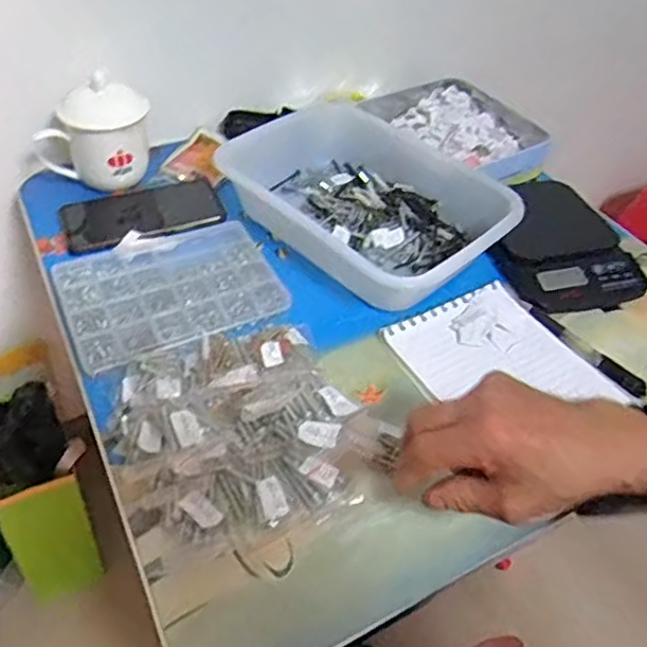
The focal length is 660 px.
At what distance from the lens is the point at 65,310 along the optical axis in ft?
1.929

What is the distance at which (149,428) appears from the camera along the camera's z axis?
51.0 centimetres

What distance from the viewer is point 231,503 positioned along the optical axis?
0.489m

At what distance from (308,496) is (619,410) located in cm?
22.1

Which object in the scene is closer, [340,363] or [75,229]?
[340,363]

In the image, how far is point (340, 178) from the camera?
30.80 inches

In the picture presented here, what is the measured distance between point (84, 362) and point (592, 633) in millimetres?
792

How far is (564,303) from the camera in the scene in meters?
0.660

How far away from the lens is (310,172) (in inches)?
31.28

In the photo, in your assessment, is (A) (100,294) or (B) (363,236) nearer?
(A) (100,294)

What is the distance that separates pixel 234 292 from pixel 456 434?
29.2 centimetres

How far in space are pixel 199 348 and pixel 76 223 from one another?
32.8cm

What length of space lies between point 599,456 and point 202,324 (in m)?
0.345

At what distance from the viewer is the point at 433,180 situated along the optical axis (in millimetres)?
740

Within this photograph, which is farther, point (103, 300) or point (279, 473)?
point (103, 300)

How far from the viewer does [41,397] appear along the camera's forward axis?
2.730 feet

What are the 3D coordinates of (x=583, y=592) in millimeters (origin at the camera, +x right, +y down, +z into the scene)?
(359, 366, 966)

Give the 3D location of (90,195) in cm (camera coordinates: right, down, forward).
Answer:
(-26.1, -14.3, 72.7)

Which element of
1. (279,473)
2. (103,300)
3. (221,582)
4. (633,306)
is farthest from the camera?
(633,306)

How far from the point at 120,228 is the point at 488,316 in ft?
1.416

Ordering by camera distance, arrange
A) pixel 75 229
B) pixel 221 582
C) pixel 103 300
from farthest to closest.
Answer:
pixel 75 229
pixel 103 300
pixel 221 582

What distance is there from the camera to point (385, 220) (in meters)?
0.717

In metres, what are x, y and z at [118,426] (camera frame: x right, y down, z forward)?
(-0.158, 0.077, 0.520)
